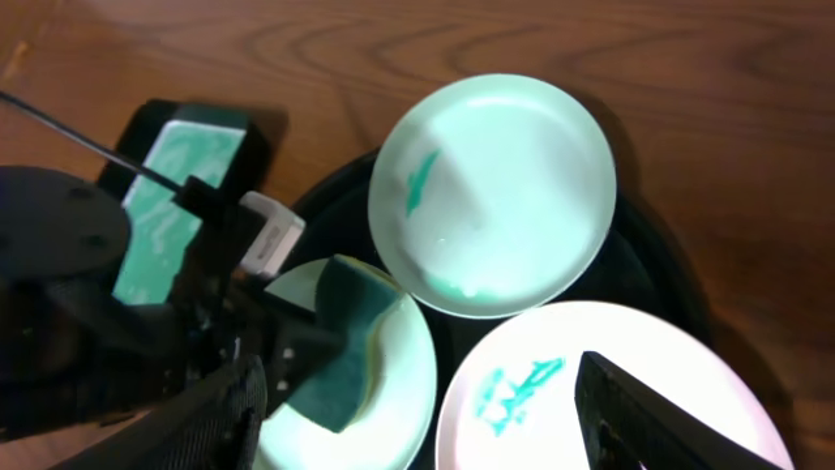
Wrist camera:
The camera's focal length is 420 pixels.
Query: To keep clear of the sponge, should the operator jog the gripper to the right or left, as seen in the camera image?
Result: Right
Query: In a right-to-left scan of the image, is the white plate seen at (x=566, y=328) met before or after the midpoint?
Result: Before
